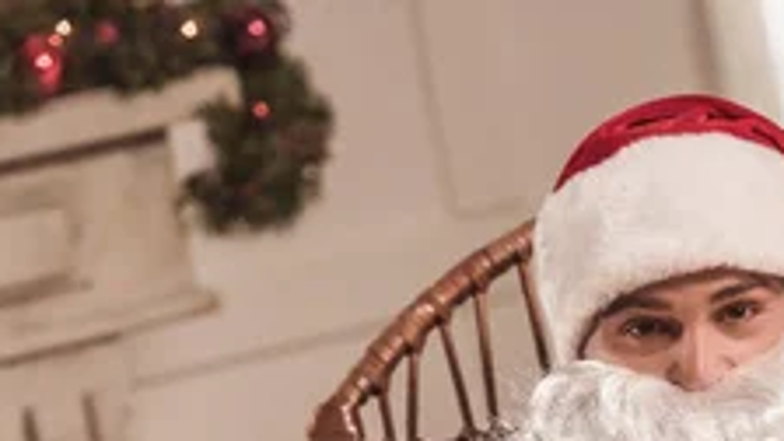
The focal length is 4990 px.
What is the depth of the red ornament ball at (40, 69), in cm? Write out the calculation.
Endpoints: (40, 32), (48, 98)
Real size ~ 8.1 cm
Apparent size = sqrt((48 - 40)**2 + (98 - 32)**2) = 66 px
Distance from the camera = focal length * real size / apparent size = 4990 * 8.1 / 66 = 612.4 cm
